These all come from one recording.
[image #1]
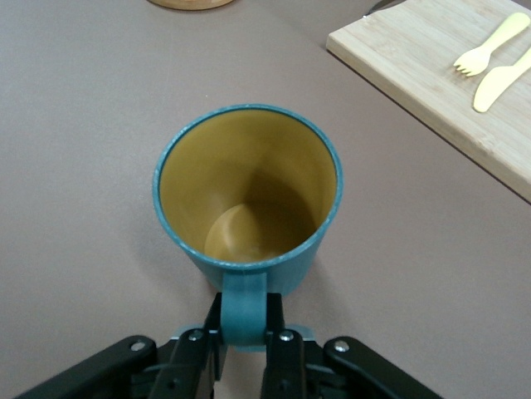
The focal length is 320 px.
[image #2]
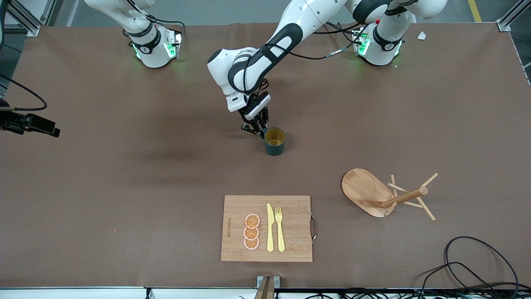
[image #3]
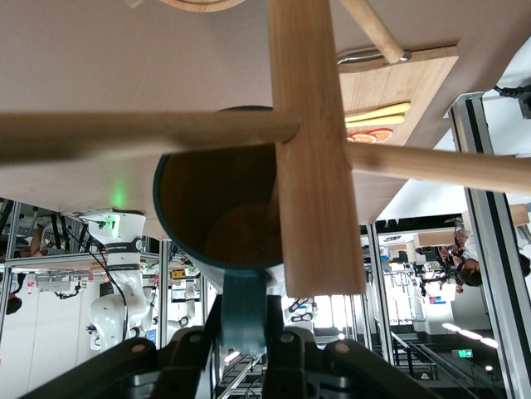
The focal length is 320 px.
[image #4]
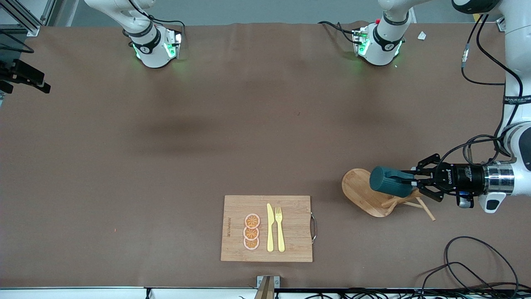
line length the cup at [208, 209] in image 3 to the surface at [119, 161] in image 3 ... 0.607 m
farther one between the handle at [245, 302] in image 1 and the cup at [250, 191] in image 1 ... the cup
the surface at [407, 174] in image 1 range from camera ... 0.268 m
